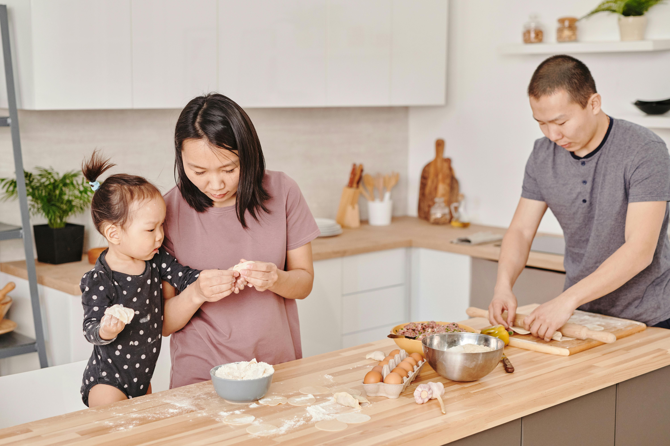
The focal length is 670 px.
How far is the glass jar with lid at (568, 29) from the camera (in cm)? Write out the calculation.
Endpoints: (567, 17), (567, 42)
Physical size ≈ 12.3 cm
Size in the image = 42 - 17 = 25 px
Distance = focal length * physical size / size in the image = 670 * 12.3 / 25 = 329.6 cm
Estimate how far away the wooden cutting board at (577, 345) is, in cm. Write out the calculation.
Endpoints: (517, 311), (644, 330)
Physical size ≈ 36.8 cm
Size in the image = sqrt((644 - 517)^2 + (330 - 311)^2) = 128 px
Distance = focal length * physical size / size in the image = 670 * 36.8 / 128 = 192.6 cm
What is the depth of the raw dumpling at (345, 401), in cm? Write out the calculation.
Endpoints: (333, 396), (358, 402)
Physical size ≈ 5.5 cm
Size in the image = sqrt((358 - 333)^2 + (402 - 396)^2) = 26 px
Distance = focal length * physical size / size in the image = 670 * 5.5 / 26 = 141.7 cm
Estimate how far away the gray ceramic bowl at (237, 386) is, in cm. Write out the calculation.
Endpoints: (210, 373), (271, 383)
Physical size ≈ 12.9 cm
Size in the image = sqrt((271 - 210)^2 + (383 - 373)^2) = 62 px
Distance = focal length * physical size / size in the image = 670 * 12.9 / 62 = 139.4 cm
